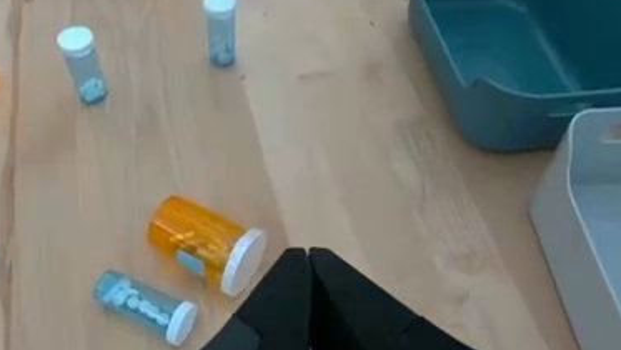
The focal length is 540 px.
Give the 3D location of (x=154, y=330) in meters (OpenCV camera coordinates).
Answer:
(-0.097, 0.097, 0.326)

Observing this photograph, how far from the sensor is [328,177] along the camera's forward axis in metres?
0.409

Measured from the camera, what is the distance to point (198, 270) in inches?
13.02

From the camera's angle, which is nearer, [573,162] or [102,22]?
[573,162]

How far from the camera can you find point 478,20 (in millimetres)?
525

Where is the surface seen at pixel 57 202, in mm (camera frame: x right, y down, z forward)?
(-183, 20, 373)

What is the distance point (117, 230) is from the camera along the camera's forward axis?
36.5cm

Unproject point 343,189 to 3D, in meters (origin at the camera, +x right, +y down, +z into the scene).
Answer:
(0.023, 0.011, 0.404)

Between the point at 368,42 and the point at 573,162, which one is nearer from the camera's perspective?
the point at 573,162

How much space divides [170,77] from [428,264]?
25.6cm

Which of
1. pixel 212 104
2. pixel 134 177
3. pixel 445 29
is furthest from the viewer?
pixel 445 29

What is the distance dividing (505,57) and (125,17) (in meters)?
0.347

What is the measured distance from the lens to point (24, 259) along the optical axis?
34.6cm

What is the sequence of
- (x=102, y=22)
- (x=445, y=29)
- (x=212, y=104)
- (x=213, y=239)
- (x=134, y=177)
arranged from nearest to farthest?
(x=213, y=239) < (x=134, y=177) < (x=212, y=104) < (x=102, y=22) < (x=445, y=29)

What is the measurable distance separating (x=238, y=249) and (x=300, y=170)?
108mm

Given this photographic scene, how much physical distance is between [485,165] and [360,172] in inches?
3.81

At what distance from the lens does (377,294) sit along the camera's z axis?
3.30 inches

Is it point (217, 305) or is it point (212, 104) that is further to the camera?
point (212, 104)

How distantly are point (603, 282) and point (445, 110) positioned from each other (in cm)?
18.6

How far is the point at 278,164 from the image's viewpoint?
411mm

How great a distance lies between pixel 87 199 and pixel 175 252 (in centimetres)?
9.4

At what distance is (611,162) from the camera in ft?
1.316

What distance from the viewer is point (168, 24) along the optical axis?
488 mm
